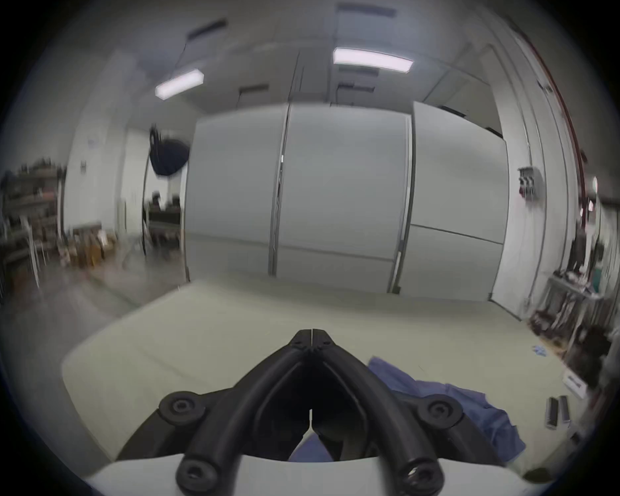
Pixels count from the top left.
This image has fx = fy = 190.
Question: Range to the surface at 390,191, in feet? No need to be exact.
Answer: 4 ft.

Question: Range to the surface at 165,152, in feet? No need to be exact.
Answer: 7 ft.

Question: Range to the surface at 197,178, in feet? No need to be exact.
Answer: 5 ft.

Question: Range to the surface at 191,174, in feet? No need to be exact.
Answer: 5 ft.

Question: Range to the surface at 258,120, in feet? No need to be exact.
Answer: 4 ft.

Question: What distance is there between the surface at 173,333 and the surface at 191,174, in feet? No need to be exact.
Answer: 5 ft.

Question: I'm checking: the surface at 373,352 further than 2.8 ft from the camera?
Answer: No.

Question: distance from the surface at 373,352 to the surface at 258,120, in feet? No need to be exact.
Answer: 6 ft.

